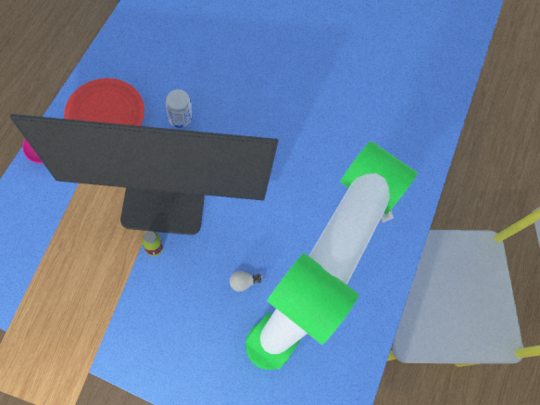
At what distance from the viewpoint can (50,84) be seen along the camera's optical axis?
8.046 ft

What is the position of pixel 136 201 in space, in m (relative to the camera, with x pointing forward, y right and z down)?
(1.445, -0.368, -0.002)

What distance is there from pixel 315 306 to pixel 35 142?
0.760 m

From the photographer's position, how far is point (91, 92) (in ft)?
5.083

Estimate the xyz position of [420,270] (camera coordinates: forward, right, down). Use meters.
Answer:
(1.824, 0.500, 0.226)

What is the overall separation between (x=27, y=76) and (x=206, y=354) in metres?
1.794

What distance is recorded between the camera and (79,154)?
3.873 ft

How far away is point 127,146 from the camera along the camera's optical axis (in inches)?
44.46

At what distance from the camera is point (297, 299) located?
2.364ft

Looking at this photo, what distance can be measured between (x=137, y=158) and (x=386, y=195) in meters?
0.582

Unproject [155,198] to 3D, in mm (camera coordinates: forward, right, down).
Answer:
(1449, -317, -10)

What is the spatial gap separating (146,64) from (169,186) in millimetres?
496

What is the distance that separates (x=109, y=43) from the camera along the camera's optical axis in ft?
5.343

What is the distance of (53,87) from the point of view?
2449mm

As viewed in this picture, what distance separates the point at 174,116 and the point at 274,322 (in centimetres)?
76.2

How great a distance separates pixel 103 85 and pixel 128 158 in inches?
18.95

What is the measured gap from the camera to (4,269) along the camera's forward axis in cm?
135.8

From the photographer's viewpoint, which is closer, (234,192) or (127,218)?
(234,192)

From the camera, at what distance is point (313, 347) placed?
1368 mm
